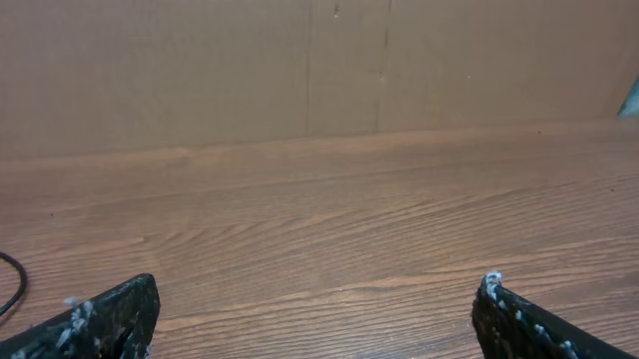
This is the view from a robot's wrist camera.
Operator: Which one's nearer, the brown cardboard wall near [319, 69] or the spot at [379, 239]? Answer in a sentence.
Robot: In this photo, of the brown cardboard wall near [319, 69] and the spot at [379, 239], the one closer to the camera is the spot at [379, 239].
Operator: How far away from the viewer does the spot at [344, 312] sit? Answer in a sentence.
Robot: The camera sees the spot at [344, 312] at a depth of 29.4 cm.
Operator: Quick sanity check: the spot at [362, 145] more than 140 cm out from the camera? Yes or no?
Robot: no
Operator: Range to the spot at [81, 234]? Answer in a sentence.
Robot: The estimated depth of the spot at [81, 234] from the camera is 37.5 cm.
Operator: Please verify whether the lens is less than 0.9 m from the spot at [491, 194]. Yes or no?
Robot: yes
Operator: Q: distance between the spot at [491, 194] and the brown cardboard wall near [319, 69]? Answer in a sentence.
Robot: From the spot at [491, 194] to the brown cardboard wall near [319, 69] it is 35.8 cm.
